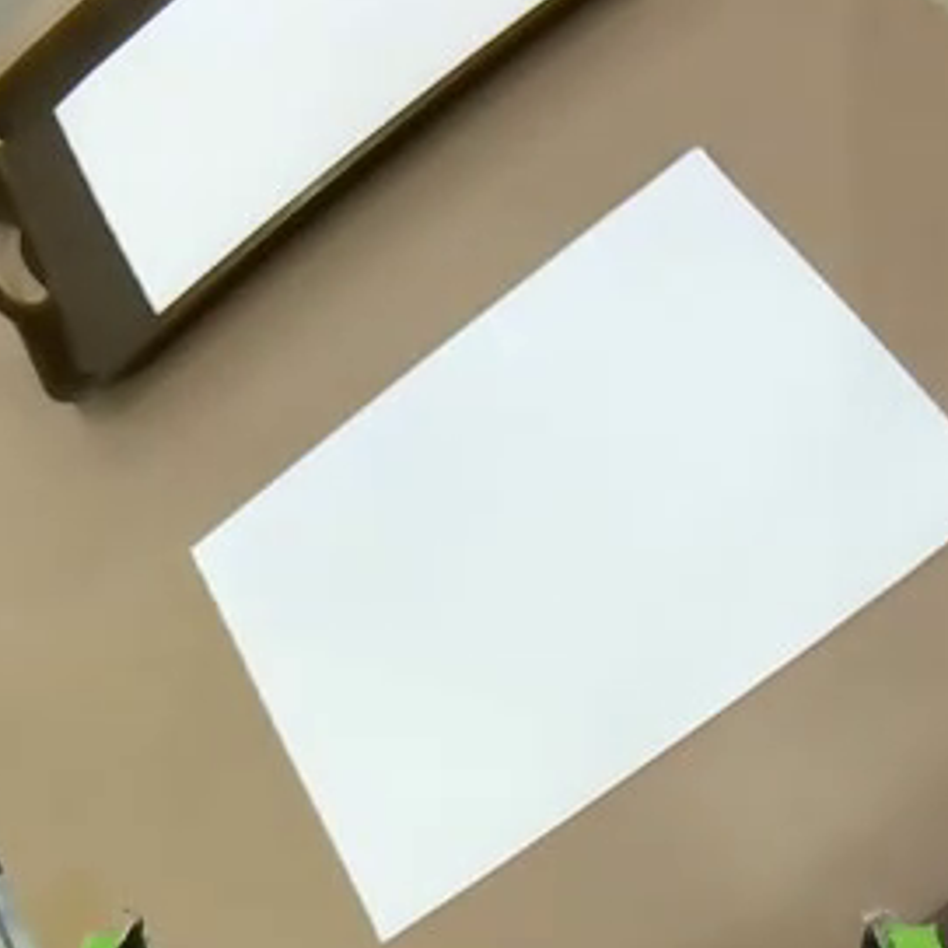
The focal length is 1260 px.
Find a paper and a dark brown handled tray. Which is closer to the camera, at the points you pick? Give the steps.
Paper: pixel (662, 467), depth ≈ 49.6 cm
Dark brown handled tray: pixel (89, 334), depth ≈ 64.3 cm
Comparison: 49.6 < 64.3
Closer to the camera: paper
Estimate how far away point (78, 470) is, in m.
0.623
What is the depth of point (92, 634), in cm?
58.9
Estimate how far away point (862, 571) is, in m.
0.453
